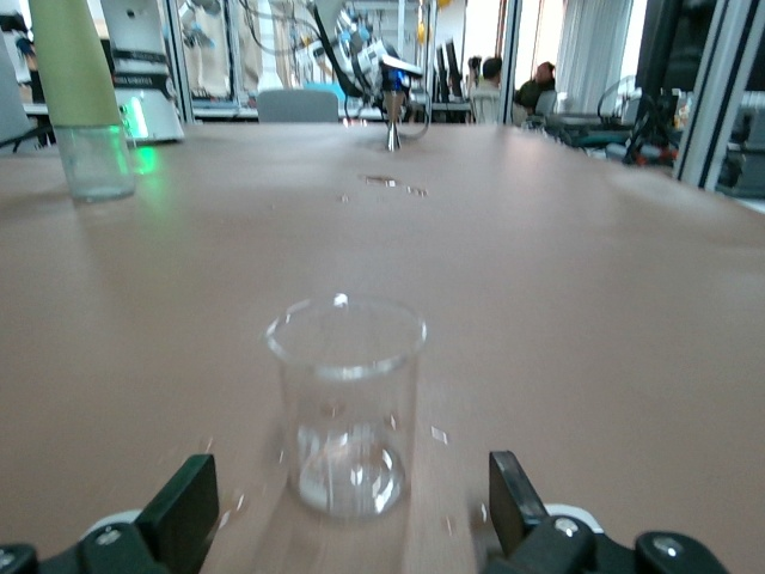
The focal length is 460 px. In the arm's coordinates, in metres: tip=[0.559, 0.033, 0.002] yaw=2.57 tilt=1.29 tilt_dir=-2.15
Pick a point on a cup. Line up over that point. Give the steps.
Cup: pixel (347, 349)
Going straight down, the gripper lands at: (354, 479)
Offset right in the picture ~ -0.008 m
Offset up in the picture ~ 0.090 m
Picture right, in the arm's axes = (cos(yaw), sin(yaw)) = (cos(2.57), sin(2.57)) = (-0.841, 0.541)
Picture up, in the arm's axes = (-sin(yaw), cos(yaw)) = (-0.541, -0.841)
Move = offset right * picture right + offset up * picture up = -0.008 * (-0.841, 0.541) + 0.090 * (-0.541, -0.841) = (-0.042, -0.080) m
Goal = tip + move = (0.559, 0.033) + (-0.042, -0.080) = (0.517, -0.047) m
Length of the move = sqrt((-0.042)**2 + (-0.080)**2) = 0.090 m
Already lined up (within 0.02 m)? 0.090 >= 0.02, so no
